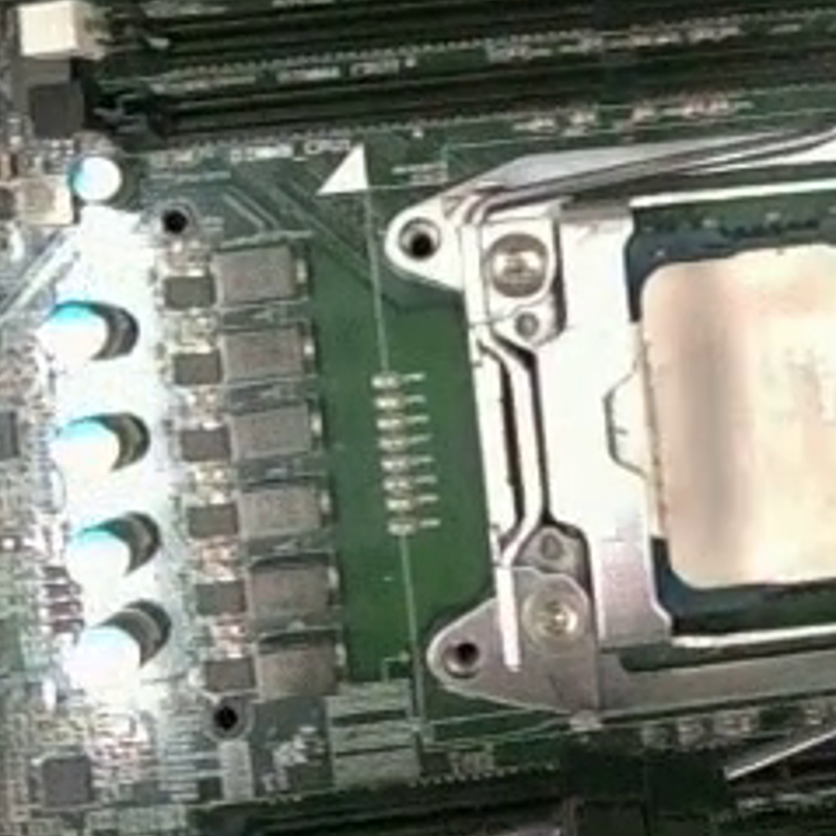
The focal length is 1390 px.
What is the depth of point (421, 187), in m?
0.19
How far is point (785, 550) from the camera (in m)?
0.18
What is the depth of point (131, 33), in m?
0.18
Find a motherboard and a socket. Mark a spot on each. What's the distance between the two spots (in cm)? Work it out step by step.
Motherboard: at (246, 473), depth ≈ 18.5 cm
Socket: at (785, 431), depth ≈ 18.3 cm
Difference in the image plane ≈ 7.2 cm
Depth difference = 18.5 - 18.3 = 0.2 cm
Total distance = √(difference in the image plane² + depth difference²) = √(7.2² + 0.2²) = 7.2 cm
